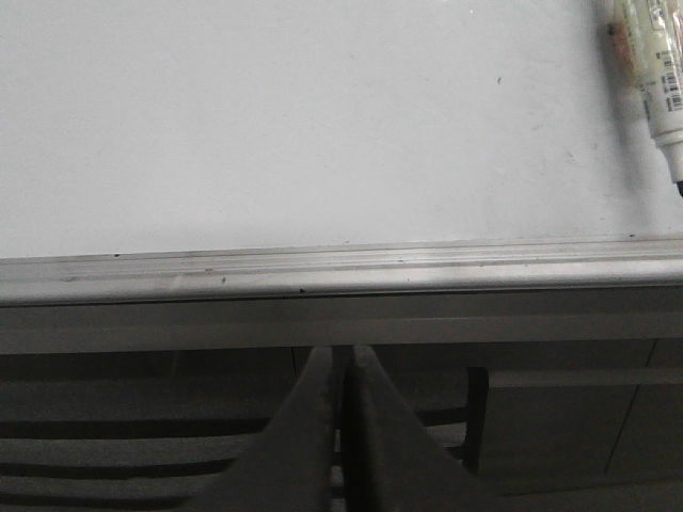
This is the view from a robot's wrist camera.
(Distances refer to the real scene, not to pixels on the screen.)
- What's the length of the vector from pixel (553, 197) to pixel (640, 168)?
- It comes to 3.7cm.
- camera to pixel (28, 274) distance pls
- It's about 23.6cm away.
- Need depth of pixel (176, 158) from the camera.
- 23.3cm or so.
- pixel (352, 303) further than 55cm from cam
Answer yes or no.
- no
